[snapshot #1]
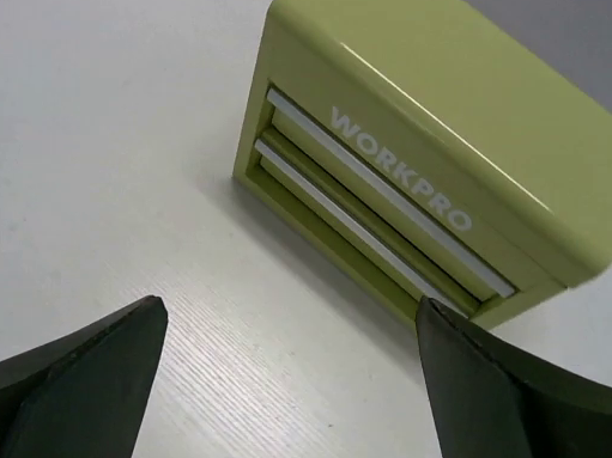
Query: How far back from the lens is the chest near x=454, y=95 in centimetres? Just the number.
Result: 31.6
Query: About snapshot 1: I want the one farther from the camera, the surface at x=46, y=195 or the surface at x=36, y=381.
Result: surface at x=46, y=195
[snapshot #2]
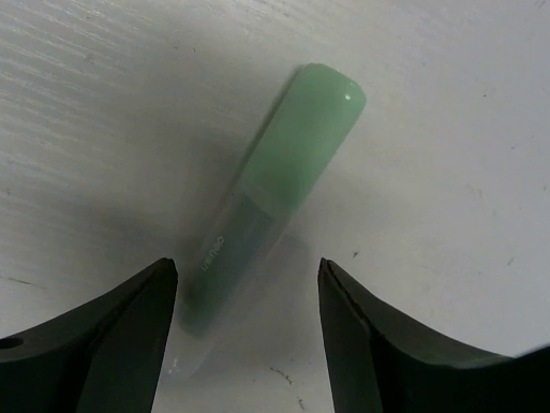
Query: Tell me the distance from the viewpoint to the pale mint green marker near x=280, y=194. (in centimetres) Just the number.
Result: 14.9
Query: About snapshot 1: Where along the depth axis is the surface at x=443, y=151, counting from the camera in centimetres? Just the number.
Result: 30.3
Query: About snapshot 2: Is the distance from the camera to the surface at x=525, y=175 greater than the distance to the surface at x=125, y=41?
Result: yep
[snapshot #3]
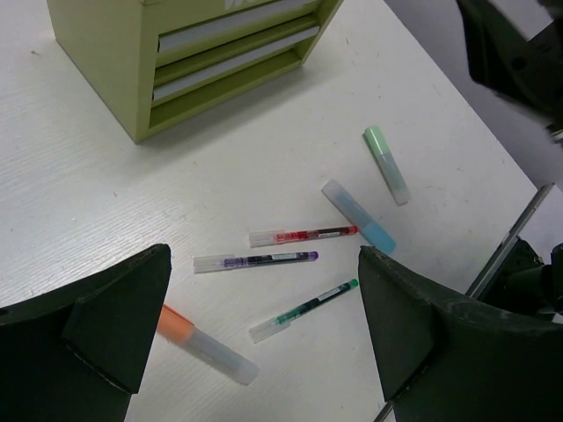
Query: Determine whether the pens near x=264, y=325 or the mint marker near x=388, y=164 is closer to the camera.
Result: pens
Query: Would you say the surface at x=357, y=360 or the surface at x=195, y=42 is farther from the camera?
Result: surface at x=357, y=360
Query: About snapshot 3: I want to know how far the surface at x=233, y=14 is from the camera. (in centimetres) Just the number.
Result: 29.4
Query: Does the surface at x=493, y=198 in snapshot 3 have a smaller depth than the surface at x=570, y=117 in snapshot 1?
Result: nope
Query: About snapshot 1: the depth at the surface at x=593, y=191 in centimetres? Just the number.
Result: 30.6
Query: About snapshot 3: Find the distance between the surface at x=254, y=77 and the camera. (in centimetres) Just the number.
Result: 43.8
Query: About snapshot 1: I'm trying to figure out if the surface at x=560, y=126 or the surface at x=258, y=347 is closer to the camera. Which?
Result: surface at x=560, y=126
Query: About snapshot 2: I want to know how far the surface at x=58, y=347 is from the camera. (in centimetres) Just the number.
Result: 7.0
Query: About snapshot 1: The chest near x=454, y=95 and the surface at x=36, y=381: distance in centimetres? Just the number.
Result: 30.1
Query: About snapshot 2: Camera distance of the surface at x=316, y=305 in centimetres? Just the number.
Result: 17.6
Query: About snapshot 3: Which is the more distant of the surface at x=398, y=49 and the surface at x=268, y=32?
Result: surface at x=398, y=49
